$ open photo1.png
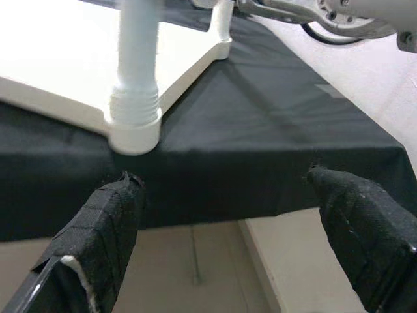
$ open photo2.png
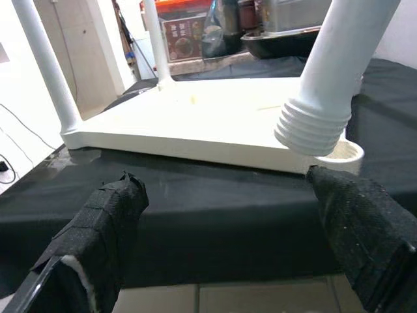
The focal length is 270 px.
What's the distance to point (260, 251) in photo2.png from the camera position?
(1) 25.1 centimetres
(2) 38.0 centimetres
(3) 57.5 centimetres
1

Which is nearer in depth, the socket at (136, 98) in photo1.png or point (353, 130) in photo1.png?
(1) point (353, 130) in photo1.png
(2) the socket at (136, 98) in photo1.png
2

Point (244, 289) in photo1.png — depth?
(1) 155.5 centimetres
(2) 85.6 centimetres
2

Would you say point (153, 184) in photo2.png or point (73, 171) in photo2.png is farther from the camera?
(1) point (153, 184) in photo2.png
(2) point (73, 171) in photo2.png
2

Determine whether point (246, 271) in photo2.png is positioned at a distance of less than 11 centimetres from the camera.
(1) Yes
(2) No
2

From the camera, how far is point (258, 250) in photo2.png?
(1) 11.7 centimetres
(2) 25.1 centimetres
2

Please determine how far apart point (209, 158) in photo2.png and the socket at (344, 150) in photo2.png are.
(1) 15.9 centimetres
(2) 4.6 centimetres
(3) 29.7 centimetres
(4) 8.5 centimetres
1

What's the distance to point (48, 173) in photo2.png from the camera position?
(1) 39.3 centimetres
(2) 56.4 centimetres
1

